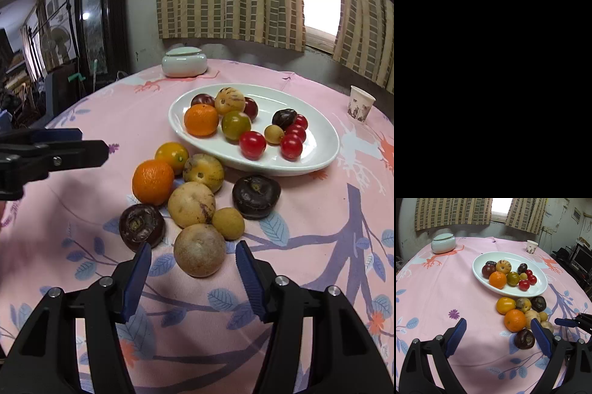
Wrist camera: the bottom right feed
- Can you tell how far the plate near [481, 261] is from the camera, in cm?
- Close to 31.4 cm.
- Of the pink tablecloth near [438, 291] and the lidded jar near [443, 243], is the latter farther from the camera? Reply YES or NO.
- YES.
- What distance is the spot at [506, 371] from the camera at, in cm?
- I'd say 12.3 cm.
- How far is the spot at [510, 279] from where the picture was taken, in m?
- The depth is 0.247 m.
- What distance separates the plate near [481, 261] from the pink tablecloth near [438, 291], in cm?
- About 18.3 cm, straight-line.
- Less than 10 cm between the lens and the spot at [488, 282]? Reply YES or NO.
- NO.
